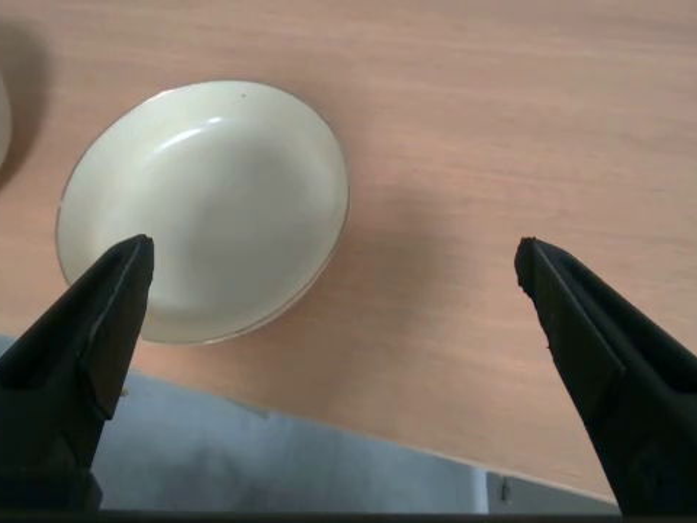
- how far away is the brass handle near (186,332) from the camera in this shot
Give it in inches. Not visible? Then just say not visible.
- not visible
- Roughly how far is the dish near (204,211) from point (195,451) in the actual scene? Give it in inches. Not visible? Then just say not visible.
- About 32.9 inches, straight-line.
- From this vantage point, how far off is point (424,48)? Give it in inches.
- I'd estimate 11.3 inches.
- Find the depth of point (170,250). Give it in inches.
- Its depth is about 8.9 inches.
